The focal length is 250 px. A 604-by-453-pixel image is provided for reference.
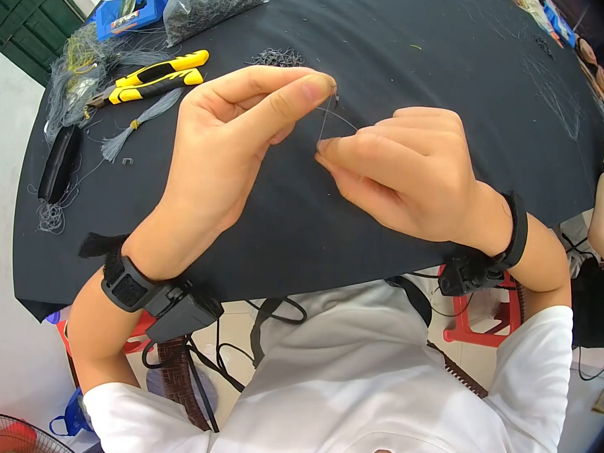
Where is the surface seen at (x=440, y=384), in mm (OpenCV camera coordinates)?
(137, 150, 178)

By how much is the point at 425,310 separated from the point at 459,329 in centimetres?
66.3

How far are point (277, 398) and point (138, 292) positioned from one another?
16.4 cm

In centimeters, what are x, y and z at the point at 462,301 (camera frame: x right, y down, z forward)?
(61.5, 28.2, 77.9)

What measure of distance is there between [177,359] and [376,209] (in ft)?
0.951

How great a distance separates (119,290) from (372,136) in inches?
6.74

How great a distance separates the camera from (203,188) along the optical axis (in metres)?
0.114

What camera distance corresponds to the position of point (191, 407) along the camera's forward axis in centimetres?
22.9

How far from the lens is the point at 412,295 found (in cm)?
37.0

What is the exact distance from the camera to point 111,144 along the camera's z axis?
219mm

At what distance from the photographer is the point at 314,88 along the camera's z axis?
106mm

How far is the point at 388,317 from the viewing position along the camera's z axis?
325 millimetres

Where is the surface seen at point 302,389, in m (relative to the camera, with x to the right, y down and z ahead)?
(0.004, 0.158, 0.206)

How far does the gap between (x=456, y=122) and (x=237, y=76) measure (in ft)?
0.397

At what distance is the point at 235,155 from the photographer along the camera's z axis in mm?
108

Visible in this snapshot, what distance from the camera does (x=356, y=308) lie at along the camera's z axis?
327 millimetres

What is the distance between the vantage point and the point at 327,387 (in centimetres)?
20.3
